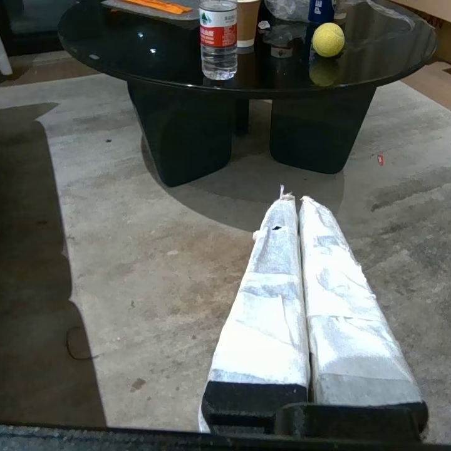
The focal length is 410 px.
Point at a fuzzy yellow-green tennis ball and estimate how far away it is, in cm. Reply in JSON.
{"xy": [328, 35], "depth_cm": 81.3}
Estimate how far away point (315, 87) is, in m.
0.74
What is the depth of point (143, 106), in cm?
99.5
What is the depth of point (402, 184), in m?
1.26
